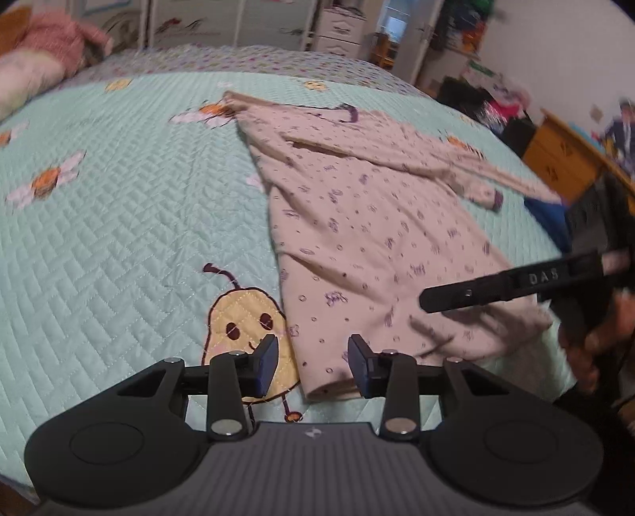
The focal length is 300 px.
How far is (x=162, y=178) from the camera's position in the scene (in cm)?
30.6

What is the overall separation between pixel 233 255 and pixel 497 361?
254 millimetres

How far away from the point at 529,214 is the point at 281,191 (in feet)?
1.58

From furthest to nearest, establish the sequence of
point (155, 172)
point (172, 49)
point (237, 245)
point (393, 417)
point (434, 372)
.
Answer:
1. point (172, 49)
2. point (155, 172)
3. point (237, 245)
4. point (434, 372)
5. point (393, 417)

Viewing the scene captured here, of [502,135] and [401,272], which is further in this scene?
[502,135]

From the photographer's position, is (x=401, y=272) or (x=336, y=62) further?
(x=336, y=62)

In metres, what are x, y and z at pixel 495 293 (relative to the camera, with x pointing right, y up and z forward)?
(0.116, -0.016, 0.160)

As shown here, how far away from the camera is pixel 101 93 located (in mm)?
521

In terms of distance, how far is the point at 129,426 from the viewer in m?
0.05

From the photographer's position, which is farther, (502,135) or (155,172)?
(502,135)

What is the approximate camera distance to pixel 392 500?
0.127 feet

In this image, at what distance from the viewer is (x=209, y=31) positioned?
1576mm

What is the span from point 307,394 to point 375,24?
195.89 inches

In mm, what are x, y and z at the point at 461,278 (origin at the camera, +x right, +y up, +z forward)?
(155, -10, 279)

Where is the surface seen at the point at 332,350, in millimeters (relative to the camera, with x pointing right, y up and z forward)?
(14, -53, 188)

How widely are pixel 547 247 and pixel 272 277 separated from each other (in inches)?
18.29

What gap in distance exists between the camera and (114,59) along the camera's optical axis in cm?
87.3

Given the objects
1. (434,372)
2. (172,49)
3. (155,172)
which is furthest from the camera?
(172,49)

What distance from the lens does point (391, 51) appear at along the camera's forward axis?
3.53 metres

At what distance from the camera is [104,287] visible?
197 millimetres

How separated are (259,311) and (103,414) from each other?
16.1cm

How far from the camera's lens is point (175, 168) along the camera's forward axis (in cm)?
32.4

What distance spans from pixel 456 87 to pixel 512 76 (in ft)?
2.14
